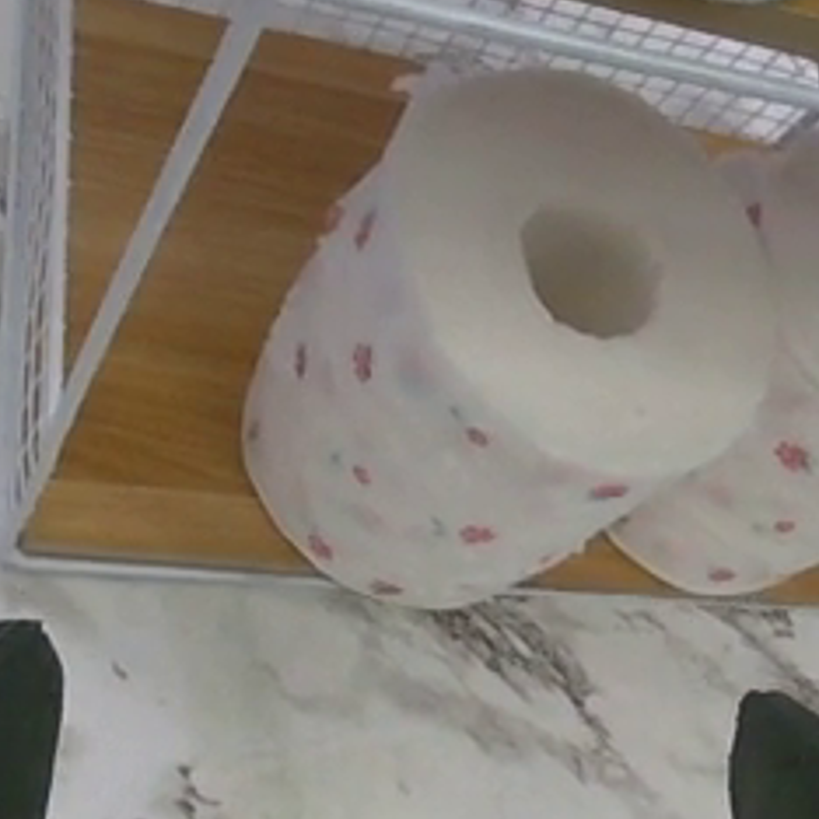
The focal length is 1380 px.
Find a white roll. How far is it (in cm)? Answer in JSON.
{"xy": [523, 330], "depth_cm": 31.7}
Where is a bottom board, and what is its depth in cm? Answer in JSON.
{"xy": [152, 484], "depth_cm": 38.9}
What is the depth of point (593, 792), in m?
0.43
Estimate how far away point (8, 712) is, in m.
0.14
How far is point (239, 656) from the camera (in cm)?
40.1
